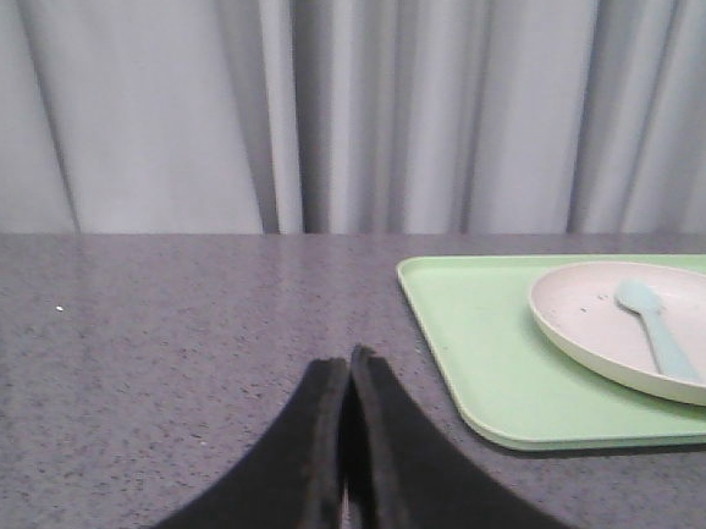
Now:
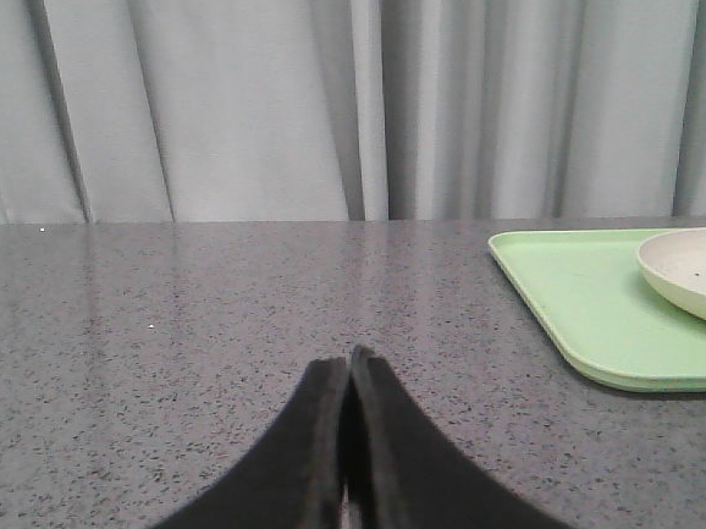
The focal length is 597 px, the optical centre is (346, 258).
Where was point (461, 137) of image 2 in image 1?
[375, 151]
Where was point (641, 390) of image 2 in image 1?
[526, 450]
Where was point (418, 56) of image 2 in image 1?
[333, 71]
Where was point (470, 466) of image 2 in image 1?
on the gripper
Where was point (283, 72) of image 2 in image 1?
[194, 82]
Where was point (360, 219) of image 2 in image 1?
[275, 232]
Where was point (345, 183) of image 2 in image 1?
[259, 194]
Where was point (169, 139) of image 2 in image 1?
[69, 146]
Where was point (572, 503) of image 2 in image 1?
out of view
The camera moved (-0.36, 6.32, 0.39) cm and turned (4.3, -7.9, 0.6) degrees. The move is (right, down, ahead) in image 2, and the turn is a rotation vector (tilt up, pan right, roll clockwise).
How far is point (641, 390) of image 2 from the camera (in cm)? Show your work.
Same point in image 1: (526, 450)
Lens distortion: small
Without the rotation = (526, 450) rotated by (-4.3, 7.9, -0.6) degrees = (630, 510)
Disparity in y = 510 - 390 = 120 px
Pixels from centre = 510 - 258 = 252 px
Depth = (focal length * move down - pixels from centre * move ahead) / disparity = (597 * 6.32 - 252 * 0.39) / 120 = (3773.04 - 98.28) / 120 = 3674.76 / 120 = 30.6 cm
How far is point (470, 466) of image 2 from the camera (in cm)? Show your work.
Same point in image 1: it moves with the camera, so can't triangulate
Depth ~ 7.8 cm
